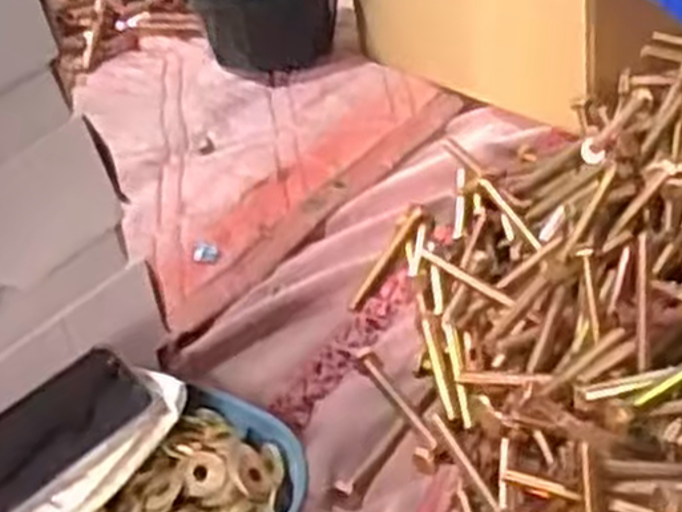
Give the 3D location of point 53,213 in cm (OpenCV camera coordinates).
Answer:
(-15.7, -2.3, 58.2)

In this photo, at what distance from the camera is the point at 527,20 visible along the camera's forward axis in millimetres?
812

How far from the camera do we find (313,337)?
28.22 inches

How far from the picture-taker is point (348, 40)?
1008 millimetres

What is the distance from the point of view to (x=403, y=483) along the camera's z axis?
2.023ft

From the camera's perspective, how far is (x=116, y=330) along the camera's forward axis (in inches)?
25.21

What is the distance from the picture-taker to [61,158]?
57.4 cm

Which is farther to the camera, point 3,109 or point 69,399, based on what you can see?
point 69,399

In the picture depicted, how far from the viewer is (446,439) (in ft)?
2.00

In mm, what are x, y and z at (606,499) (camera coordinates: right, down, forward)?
(131, 120, 516)

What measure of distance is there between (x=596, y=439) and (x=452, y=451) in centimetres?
10.2

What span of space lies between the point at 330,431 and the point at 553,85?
344 millimetres

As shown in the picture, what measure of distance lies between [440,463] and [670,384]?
0.14 m

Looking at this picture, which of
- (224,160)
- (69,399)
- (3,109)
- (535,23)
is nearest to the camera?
(3,109)

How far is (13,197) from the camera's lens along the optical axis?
0.56 metres

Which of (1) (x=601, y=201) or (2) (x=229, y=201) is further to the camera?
(2) (x=229, y=201)

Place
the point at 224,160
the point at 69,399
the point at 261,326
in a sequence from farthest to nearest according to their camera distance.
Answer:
1. the point at 224,160
2. the point at 261,326
3. the point at 69,399

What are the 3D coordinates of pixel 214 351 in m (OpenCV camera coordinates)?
(-0.085, 0.065, 0.713)

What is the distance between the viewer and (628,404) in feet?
1.72

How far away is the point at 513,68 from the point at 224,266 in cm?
28.2

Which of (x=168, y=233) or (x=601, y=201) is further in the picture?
(x=168, y=233)

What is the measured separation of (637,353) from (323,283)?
0.26 meters

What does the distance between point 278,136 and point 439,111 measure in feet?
0.47
